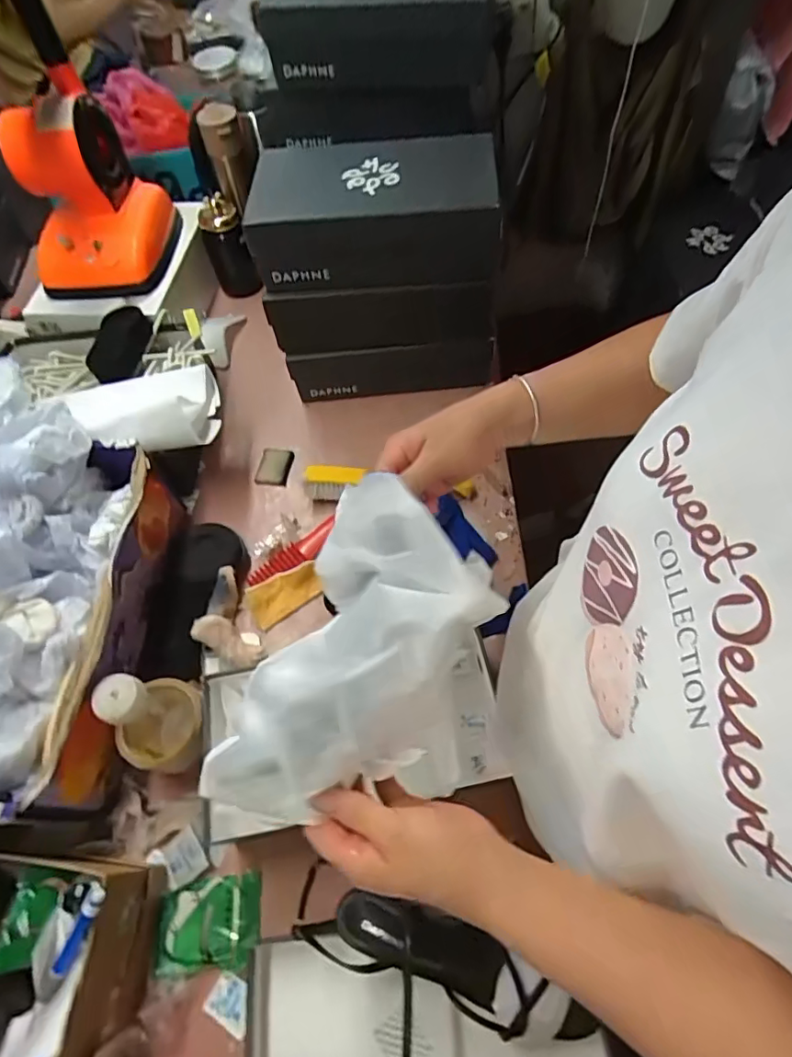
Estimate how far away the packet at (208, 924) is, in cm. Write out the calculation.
Endpoints: (209, 875), (209, 967)
Actual size ≈ 8.9 cm
Apparent size = 967 - 875 = 92 px
Focal length ≈ 540 px
Depth = focal length * actual size / apparent size = 540 * 8.9 / 92 = 52.2 cm
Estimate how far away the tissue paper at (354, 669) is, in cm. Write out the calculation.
Endpoints: (399, 477), (228, 807)
Actual size ≈ 25.0 cm
Apparent size = sqrt((399 - 228)^2 + (807 - 477)^2) = 372 px
Depth = focal length * actual size / apparent size = 540 * 25.0 / 372 = 36.3 cm
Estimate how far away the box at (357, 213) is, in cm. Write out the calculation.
Endpoints: (243, 226), (501, 207)
Actual size ≈ 32.4 cm
Apparent size = sqrt((501 - 243)^2 + (226 - 207)^2) = 259 px
Depth = focal length * actual size / apparent size = 540 * 32.4 / 259 = 67.6 cm
